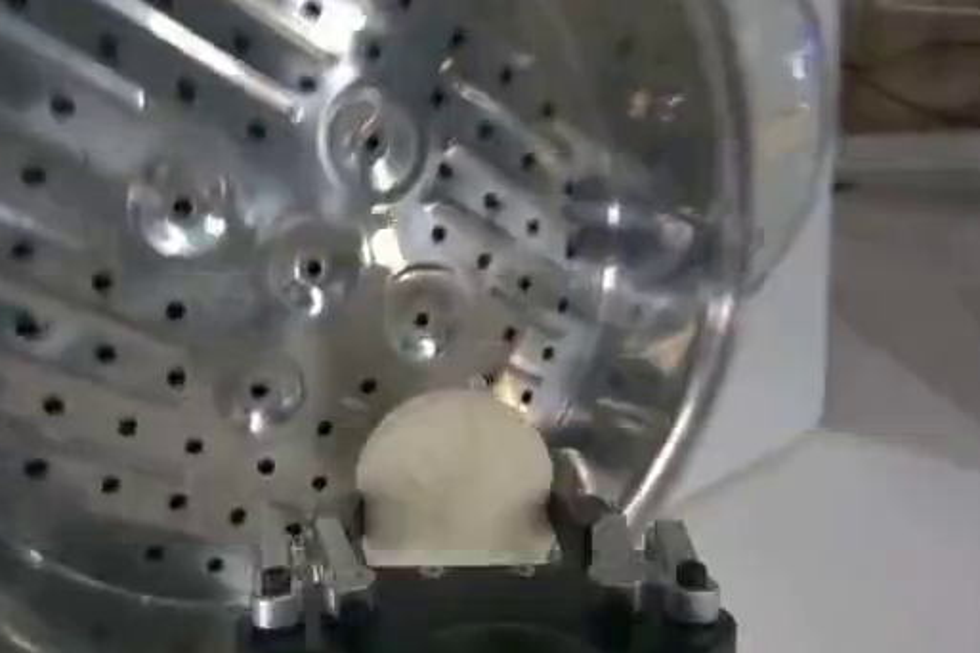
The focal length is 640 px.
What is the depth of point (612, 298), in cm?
28.9
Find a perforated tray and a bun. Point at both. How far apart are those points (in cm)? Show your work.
Perforated tray: at (201, 325), depth ≈ 23.0 cm
Bun: at (453, 482), depth ≈ 20.5 cm
Difference across the image ≈ 10.5 cm
Depth difference = 23.0 - 20.5 = 2.5 cm
Total distance = √(difference across the image² + depth difference²) = √(10.5² + 2.5²) = 10.8 cm
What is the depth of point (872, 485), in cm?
58.5
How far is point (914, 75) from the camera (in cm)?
120.7
